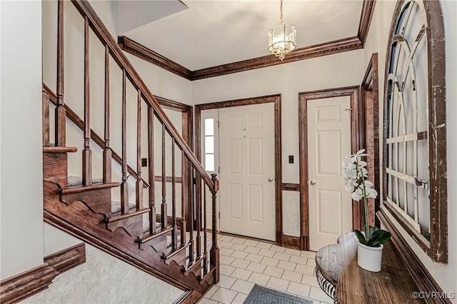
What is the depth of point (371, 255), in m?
1.03
